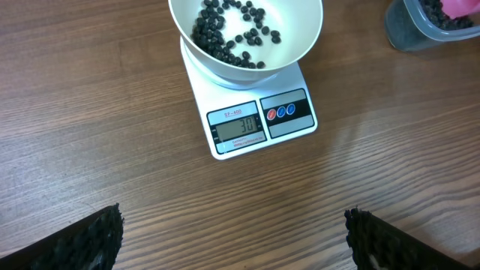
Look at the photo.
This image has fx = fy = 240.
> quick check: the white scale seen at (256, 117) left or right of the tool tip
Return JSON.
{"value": "right"}
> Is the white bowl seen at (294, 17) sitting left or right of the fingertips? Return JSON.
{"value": "right"}
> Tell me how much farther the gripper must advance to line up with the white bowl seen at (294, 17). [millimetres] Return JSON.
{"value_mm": 271}
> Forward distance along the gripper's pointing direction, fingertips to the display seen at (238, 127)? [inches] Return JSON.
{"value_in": 8.4}
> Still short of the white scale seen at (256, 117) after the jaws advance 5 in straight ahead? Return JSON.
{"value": true}
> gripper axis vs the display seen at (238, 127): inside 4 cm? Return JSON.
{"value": false}
